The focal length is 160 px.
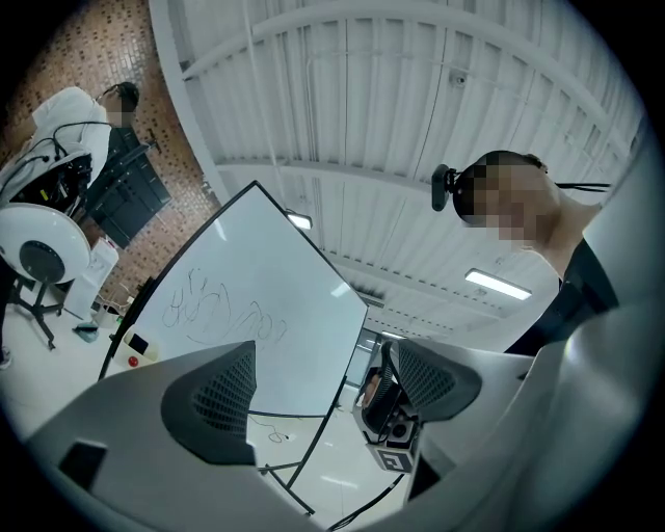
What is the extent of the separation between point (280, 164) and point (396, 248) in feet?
6.753

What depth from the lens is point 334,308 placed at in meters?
0.987

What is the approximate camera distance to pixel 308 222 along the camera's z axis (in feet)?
6.898

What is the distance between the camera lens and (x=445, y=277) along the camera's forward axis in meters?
2.267

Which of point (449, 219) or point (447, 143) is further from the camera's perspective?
point (449, 219)

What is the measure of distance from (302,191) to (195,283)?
2.036 metres

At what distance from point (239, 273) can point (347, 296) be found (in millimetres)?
747

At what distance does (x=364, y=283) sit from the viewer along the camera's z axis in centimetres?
342.1

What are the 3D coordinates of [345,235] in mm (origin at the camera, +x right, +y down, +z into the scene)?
(268, -491, 2594)

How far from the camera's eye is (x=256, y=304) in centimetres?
61.9

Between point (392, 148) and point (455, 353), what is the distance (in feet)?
5.968

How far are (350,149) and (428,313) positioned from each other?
11.762ft

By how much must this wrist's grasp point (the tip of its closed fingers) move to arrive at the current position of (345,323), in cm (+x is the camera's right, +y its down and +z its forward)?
(10.5, 36.7, 95.3)

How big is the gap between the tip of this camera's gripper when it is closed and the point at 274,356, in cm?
70.6

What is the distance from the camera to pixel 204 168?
1873mm

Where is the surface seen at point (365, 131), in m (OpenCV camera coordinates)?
(0.358, -1.337, 1.272)

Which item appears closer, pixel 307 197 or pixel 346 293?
pixel 346 293

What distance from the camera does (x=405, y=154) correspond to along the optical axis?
127.9cm

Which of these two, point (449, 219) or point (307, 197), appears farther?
point (307, 197)

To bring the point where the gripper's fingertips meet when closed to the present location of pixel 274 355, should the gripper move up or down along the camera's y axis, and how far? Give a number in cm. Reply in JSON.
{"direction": "down", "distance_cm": 37.3}

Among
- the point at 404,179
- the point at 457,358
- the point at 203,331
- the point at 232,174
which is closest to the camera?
the point at 457,358

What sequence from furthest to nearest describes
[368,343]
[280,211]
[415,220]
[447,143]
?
1. [368,343]
2. [415,220]
3. [447,143]
4. [280,211]

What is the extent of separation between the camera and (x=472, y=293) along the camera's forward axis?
7.192 ft

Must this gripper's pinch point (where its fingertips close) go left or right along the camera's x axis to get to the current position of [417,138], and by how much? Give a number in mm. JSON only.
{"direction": "right", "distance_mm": 805}

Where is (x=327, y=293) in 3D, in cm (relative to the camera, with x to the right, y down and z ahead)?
(-1.1, 18.1, 95.9)

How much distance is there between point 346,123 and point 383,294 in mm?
3218

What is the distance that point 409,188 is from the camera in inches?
57.44
